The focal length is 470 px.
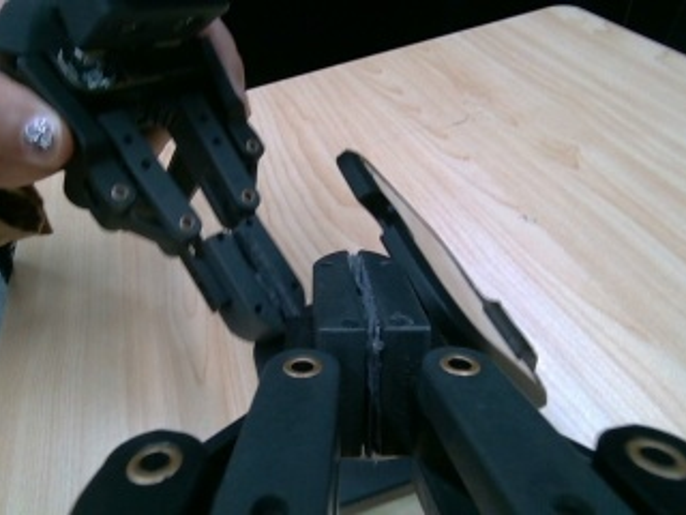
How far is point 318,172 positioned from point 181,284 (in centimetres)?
14.1

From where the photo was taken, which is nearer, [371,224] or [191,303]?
[191,303]

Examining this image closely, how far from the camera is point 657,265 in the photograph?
0.940ft

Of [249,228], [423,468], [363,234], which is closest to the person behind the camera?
[423,468]

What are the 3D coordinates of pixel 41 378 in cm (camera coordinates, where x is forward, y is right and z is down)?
(26.5, -17.9, 7.2)

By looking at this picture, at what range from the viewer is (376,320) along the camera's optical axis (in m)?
0.08

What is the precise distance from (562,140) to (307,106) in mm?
224

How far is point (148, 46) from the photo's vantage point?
15.5 centimetres

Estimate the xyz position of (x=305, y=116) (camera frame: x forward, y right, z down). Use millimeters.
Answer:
(432, -35, -130)

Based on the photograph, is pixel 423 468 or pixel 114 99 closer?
pixel 423 468

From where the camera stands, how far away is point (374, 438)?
0.08 metres

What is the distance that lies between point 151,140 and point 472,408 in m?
0.15

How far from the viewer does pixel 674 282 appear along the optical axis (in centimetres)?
27.7

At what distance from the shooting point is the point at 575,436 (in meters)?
0.22

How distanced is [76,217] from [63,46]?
0.861 ft

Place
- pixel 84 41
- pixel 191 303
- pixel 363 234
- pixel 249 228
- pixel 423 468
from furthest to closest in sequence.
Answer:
pixel 363 234 > pixel 191 303 > pixel 249 228 > pixel 84 41 > pixel 423 468

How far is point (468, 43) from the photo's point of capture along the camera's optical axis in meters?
0.50

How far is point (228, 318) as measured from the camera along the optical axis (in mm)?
163

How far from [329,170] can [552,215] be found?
0.545 feet

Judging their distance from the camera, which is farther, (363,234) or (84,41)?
(363,234)

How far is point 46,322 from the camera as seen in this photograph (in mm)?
294

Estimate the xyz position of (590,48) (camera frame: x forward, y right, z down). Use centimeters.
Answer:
(46.6, 24.0, -20.3)

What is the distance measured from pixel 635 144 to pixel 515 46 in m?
0.18
